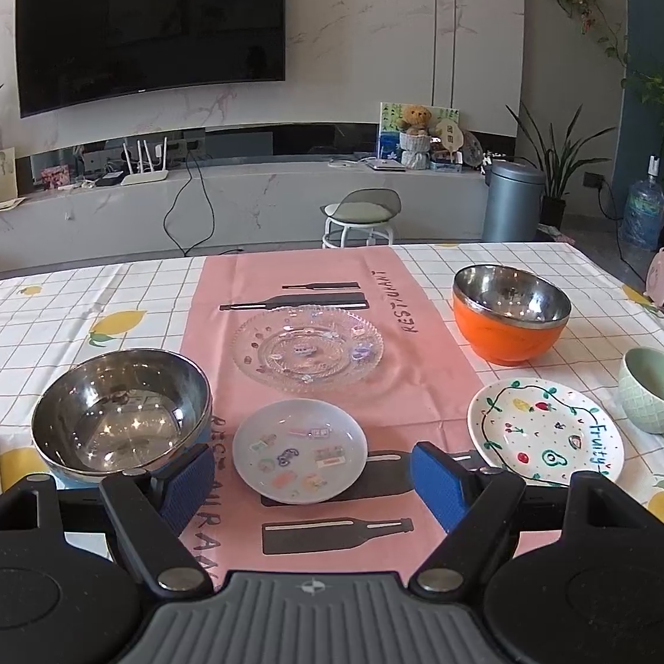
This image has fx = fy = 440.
- The pink placemat @ 423,384 is the target. Which way does the white dish @ 298,451 have to move in the image to reach it, right or left?
A) left
B) right
- B
- is the white dish @ 298,451 more than 17 centimetres across
A) No
B) Yes
- A
